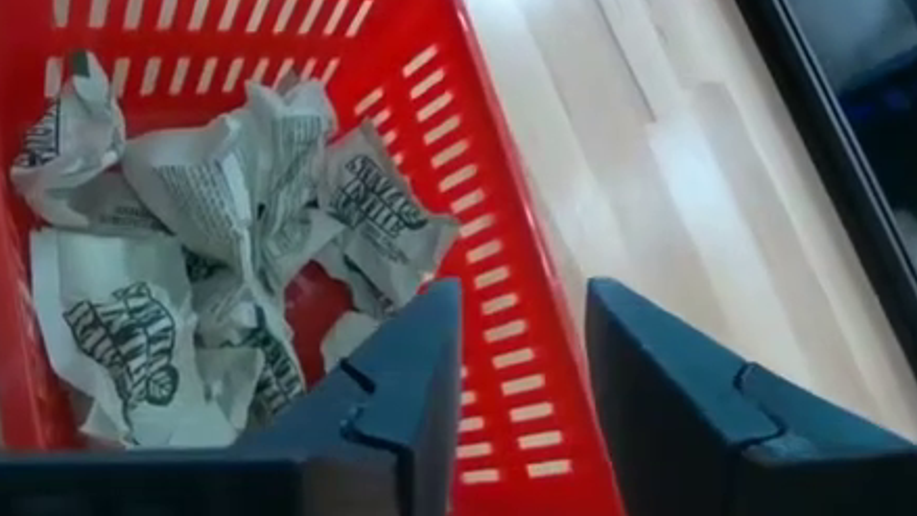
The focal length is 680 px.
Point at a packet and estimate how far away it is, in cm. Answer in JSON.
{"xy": [76, 136], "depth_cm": 14.1}
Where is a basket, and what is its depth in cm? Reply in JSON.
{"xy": [207, 13], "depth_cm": 15.7}
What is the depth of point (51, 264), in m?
0.13
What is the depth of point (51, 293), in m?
0.13
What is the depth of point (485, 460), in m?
0.18
